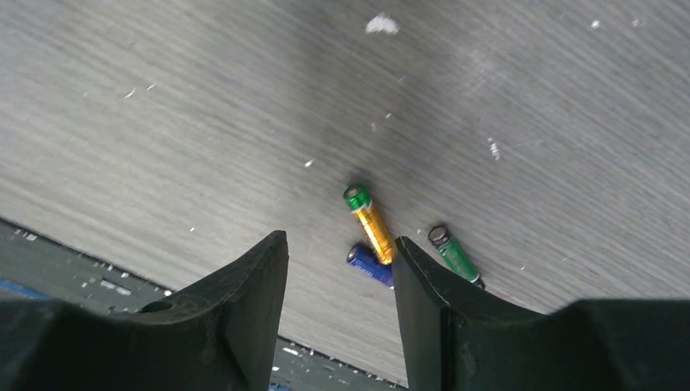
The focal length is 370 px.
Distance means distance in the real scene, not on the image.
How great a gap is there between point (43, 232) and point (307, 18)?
196 mm

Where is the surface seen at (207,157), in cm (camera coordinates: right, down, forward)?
(-6.1, -1.7, 16.3)

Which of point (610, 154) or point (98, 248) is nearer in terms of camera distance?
point (610, 154)

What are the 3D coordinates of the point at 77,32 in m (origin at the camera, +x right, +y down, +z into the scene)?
(-0.100, -0.061, 0.136)

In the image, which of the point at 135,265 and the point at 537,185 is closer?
the point at 537,185

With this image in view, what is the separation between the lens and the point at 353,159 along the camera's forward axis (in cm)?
15.5

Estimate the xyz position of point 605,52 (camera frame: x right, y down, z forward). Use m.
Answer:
(0.086, -0.047, 0.120)

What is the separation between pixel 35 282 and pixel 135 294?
2.62 inches

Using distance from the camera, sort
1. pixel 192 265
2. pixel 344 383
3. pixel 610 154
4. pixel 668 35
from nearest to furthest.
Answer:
1. pixel 668 35
2. pixel 610 154
3. pixel 192 265
4. pixel 344 383

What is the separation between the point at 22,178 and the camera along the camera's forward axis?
183 mm

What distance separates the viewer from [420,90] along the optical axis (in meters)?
0.134

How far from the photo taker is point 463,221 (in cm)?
16.7

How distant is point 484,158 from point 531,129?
0.020 meters

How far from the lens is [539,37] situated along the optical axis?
11.9 cm

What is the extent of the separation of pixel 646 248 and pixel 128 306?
0.964 feet

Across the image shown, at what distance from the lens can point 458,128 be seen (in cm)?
14.1

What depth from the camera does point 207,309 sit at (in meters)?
0.069

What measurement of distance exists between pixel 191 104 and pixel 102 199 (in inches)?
3.22

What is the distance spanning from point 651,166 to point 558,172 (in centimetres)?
3.4

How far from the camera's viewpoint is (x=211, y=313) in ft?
0.216

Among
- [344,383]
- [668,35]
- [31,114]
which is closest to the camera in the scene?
[668,35]

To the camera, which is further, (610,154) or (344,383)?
(344,383)

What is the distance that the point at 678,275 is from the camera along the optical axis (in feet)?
0.560
